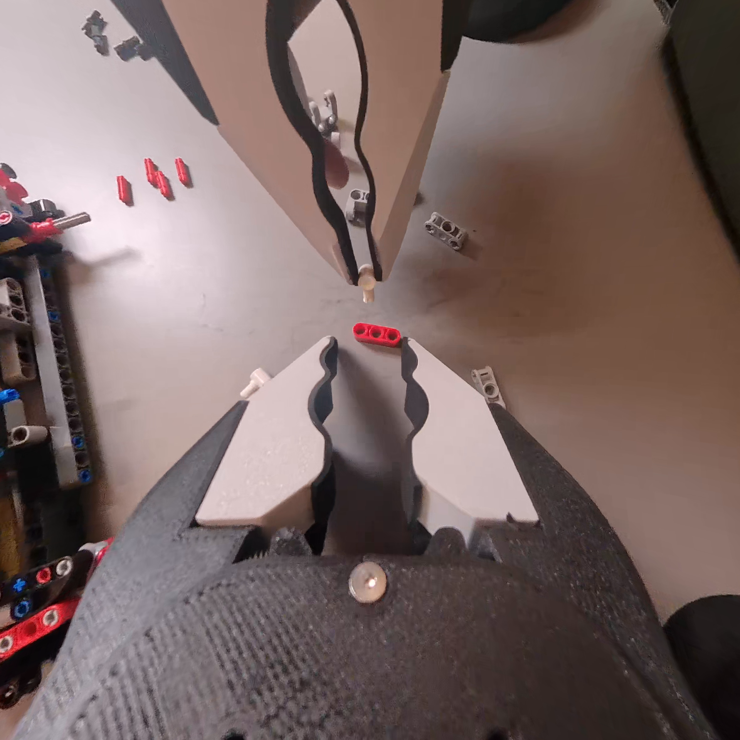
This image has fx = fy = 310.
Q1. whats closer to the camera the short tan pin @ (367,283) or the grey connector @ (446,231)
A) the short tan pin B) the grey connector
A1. A

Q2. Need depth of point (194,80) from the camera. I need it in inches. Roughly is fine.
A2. 3 inches

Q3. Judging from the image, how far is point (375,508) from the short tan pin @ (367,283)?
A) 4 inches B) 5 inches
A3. A

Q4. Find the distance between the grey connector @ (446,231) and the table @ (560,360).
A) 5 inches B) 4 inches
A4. B

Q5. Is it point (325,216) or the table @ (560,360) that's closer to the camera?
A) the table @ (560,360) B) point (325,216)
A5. B

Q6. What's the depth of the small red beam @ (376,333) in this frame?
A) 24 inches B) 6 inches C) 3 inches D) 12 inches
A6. B

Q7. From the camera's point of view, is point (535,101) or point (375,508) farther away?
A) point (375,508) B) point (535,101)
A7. B

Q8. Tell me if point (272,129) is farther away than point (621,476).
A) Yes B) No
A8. B

